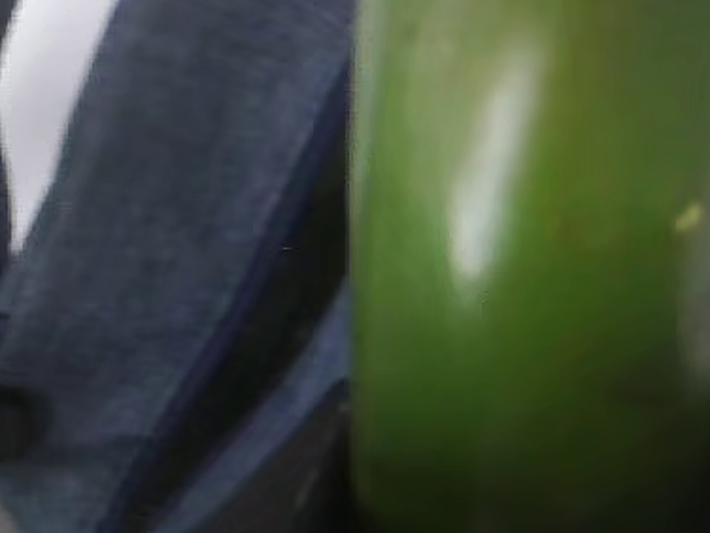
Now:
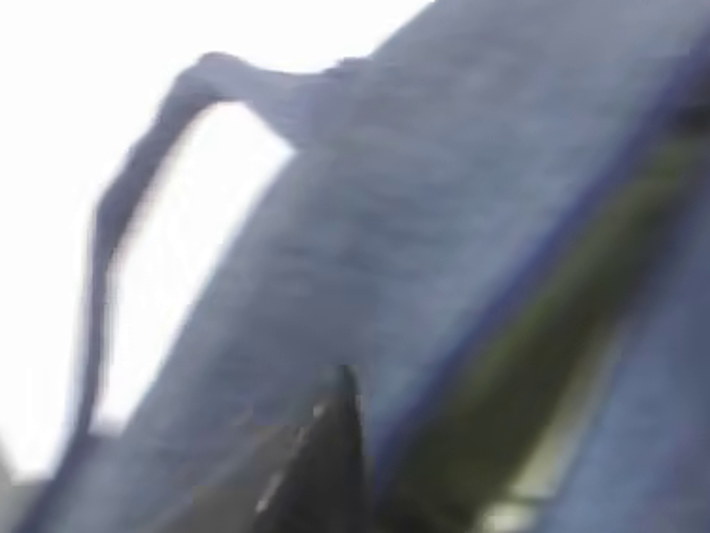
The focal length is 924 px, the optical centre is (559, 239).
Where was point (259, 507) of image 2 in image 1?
on the gripper
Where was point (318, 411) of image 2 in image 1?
on the gripper
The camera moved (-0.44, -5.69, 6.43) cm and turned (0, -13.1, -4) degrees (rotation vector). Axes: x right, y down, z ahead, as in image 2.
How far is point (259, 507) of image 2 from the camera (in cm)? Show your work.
Same point in image 1: it moves with the camera, so can't triangulate
Estimated depth: about 8.6 cm
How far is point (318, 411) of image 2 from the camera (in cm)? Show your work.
Same point in image 1: it moves with the camera, so can't triangulate
Estimated depth: about 10.4 cm
